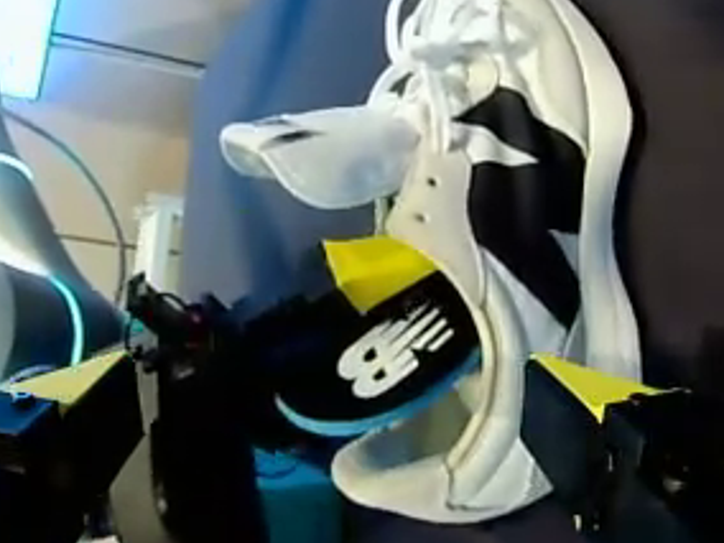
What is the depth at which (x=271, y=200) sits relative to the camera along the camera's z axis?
2.027 ft

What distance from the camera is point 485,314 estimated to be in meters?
0.185

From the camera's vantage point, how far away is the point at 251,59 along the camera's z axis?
2.448 ft

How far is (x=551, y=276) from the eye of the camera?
196mm

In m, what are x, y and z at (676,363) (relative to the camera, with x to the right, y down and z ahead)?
(0.134, 0.046, 0.203)

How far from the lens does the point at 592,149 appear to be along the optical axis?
0.684 ft

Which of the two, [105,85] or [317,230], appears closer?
[317,230]

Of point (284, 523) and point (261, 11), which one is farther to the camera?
point (261, 11)

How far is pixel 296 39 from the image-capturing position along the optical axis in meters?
0.598

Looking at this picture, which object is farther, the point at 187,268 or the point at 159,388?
the point at 187,268

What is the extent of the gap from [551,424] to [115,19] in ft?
8.033

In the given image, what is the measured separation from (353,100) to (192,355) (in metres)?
0.328

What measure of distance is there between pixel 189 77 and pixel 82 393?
7.722 ft

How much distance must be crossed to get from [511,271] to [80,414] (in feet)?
0.483

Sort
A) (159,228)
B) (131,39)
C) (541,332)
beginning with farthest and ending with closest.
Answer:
(131,39)
(159,228)
(541,332)

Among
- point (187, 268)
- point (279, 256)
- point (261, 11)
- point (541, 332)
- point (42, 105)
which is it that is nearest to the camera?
point (541, 332)

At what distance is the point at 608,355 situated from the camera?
0.661ft

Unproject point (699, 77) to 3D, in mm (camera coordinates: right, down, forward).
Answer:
(152, -77, 194)

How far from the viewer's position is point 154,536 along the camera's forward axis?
0.169 meters

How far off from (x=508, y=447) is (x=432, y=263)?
0.076m

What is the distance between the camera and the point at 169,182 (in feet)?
7.121

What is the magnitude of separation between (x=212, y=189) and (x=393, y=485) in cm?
73.2

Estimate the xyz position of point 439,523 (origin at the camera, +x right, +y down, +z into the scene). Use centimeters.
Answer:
(5.1, 16.6, 32.2)
